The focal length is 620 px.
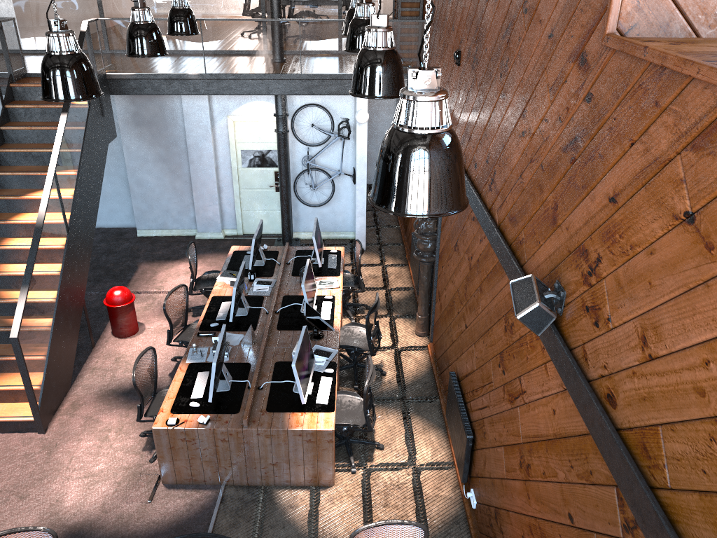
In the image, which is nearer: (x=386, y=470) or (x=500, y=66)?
(x=500, y=66)

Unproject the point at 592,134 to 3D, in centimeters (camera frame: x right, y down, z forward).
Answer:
(117, -67, 309)

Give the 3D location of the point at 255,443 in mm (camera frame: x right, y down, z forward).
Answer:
(-999, 1684, 6009)

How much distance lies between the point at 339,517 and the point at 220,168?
707cm

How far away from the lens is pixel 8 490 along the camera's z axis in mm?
6184

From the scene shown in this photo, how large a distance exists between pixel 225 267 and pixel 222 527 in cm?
400

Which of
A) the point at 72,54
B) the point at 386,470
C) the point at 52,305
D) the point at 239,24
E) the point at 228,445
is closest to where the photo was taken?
the point at 72,54

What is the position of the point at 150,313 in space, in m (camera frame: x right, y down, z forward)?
(-3.09, 0.66, 9.20)

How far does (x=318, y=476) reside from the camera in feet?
20.4

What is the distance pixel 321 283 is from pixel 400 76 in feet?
14.1

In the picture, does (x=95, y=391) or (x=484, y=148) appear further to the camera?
(x=95, y=391)

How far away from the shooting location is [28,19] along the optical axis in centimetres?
1027

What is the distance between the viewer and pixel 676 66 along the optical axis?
2.27m

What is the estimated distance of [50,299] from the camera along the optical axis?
7123 mm

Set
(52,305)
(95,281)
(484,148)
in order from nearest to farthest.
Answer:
(484,148)
(52,305)
(95,281)

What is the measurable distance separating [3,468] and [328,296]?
13.4 feet

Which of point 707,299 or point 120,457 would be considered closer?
point 707,299

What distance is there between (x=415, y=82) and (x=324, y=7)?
28.4 feet

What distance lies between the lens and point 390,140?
2567mm

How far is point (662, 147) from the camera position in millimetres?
2432

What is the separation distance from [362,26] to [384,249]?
5263 mm

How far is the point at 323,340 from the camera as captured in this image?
7293 millimetres

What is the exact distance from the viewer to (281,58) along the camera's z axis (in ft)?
29.2
